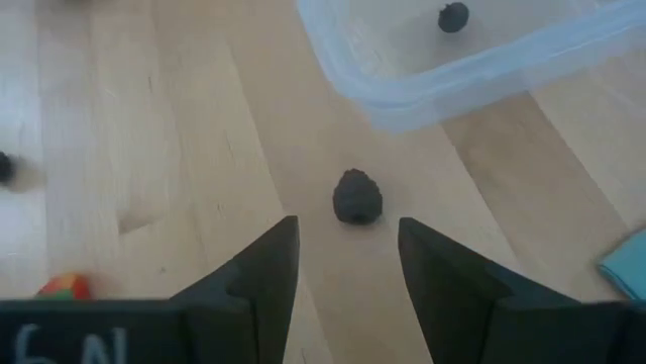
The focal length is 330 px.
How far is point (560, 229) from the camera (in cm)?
13.9
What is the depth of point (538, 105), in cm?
15.8
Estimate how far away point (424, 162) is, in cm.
16.0
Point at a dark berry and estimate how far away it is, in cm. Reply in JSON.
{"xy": [358, 197], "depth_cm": 15.1}
